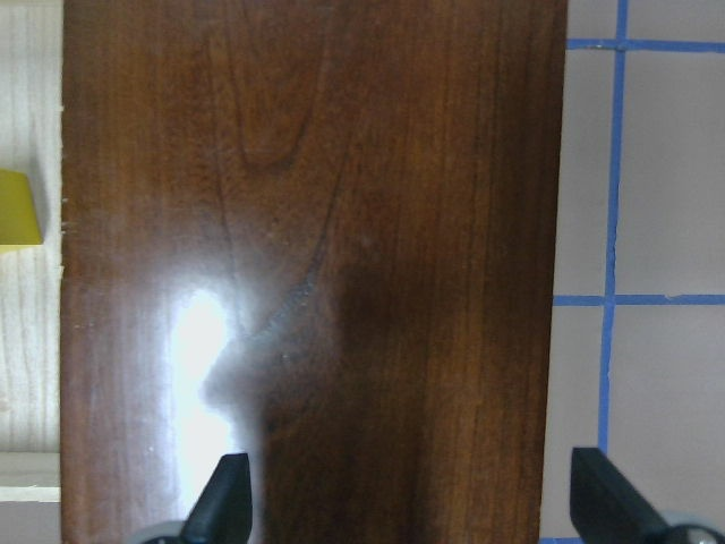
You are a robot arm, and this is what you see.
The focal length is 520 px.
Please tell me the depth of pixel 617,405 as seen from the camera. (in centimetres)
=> 52.1 cm
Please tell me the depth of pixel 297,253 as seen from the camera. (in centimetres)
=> 27.5 cm
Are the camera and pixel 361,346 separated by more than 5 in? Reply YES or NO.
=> YES
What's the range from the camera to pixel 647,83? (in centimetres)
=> 50.2 cm
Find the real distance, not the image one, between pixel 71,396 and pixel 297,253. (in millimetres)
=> 139 mm
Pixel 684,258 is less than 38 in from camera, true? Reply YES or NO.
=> YES
